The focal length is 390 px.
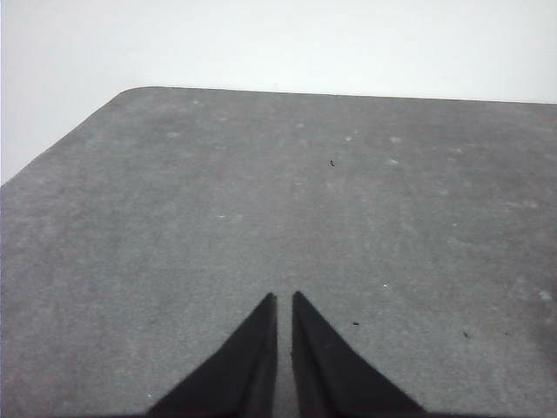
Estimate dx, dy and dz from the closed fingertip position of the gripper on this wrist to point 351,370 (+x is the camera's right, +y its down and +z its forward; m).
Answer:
(0.012, 0.002, -0.045)

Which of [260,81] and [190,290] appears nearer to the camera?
[190,290]

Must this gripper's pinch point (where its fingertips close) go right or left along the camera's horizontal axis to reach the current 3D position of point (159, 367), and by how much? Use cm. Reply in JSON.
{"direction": "left", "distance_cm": 7.6}

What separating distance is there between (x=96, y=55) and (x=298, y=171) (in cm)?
45.5

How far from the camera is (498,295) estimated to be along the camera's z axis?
0.975ft

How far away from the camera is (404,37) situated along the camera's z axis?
655 millimetres

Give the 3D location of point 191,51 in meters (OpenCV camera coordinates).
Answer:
(-0.157, -0.266, 0.670)

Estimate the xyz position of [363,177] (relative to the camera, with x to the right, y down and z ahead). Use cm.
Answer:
(8.9, -3.7, 45.0)

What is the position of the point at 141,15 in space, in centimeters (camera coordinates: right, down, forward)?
(-23.1, -31.3, 64.0)

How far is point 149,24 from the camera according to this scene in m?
0.648

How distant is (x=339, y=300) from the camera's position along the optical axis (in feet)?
0.939

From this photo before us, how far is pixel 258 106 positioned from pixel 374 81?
0.214 metres

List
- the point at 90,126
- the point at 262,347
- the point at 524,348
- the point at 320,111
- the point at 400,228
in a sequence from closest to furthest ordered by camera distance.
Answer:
the point at 262,347
the point at 524,348
the point at 400,228
the point at 90,126
the point at 320,111

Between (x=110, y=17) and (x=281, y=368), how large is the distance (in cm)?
63.7

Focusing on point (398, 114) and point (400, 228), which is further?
point (398, 114)

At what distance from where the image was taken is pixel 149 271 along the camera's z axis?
1.005 feet

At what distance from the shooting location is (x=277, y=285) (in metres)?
0.298

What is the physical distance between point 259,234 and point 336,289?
0.090 metres

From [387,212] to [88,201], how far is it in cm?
29.3

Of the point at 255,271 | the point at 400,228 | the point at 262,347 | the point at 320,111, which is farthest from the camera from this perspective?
the point at 320,111

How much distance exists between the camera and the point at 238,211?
38.1 centimetres

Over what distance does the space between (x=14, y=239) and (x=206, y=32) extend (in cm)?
46.2

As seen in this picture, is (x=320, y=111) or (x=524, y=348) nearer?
(x=524, y=348)

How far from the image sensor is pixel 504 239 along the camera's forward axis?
0.358 metres

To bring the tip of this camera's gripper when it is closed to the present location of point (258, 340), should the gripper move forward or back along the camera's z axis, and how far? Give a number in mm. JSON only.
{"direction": "back", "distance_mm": 32}

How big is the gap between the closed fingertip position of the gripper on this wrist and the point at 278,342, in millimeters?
142

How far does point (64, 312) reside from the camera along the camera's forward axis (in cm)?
27.0
